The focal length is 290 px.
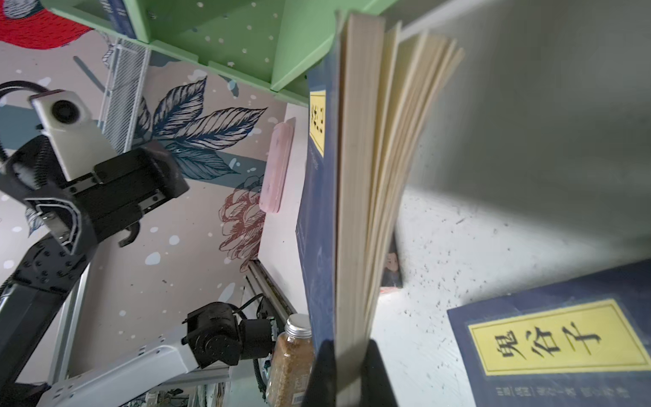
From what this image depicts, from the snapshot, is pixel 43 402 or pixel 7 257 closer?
pixel 43 402

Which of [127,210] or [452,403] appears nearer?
[452,403]

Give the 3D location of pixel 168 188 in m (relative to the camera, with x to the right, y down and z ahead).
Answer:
(-0.182, -0.018, 0.354)

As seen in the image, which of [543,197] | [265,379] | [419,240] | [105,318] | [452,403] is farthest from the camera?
[105,318]

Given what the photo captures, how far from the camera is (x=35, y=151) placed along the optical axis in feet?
1.129

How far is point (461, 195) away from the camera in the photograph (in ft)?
0.779

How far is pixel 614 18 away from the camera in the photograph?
15.7 centimetres

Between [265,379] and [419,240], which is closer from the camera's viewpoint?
[419,240]

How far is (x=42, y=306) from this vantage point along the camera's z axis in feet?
1.244

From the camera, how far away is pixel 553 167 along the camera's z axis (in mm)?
176

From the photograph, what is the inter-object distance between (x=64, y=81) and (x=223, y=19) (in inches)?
19.92

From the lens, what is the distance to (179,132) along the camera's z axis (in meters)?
0.743

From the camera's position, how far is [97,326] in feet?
2.407

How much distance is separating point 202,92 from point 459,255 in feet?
2.413

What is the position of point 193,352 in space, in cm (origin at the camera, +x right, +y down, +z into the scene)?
(-20.3, 21.5, 47.7)

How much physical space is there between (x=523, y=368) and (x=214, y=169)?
766 mm

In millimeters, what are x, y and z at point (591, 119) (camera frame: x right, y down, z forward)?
(163, -48, 160)

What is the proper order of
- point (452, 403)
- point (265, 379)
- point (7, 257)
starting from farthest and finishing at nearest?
point (7, 257) > point (265, 379) > point (452, 403)

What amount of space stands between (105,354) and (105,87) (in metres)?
0.584

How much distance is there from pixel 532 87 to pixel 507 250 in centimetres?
11.3

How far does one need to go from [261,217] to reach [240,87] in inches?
13.35

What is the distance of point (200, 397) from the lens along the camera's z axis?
1.091 meters

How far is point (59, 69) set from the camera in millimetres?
642
